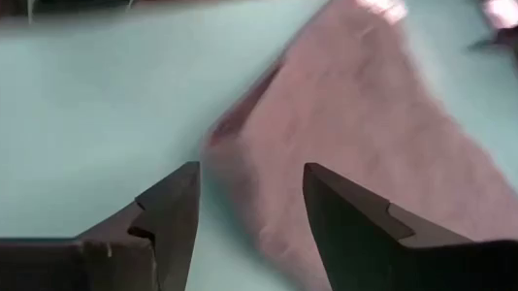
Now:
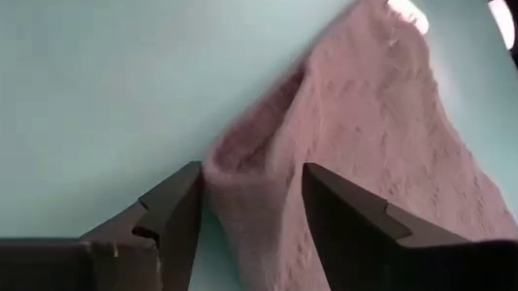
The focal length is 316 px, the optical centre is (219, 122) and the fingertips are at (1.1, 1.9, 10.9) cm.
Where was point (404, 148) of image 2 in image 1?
[386, 121]
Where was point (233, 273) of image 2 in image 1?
[235, 228]
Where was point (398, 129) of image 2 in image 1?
[378, 106]
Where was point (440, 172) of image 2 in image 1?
[425, 139]
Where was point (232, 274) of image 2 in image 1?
[234, 229]
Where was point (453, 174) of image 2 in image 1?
[439, 141]
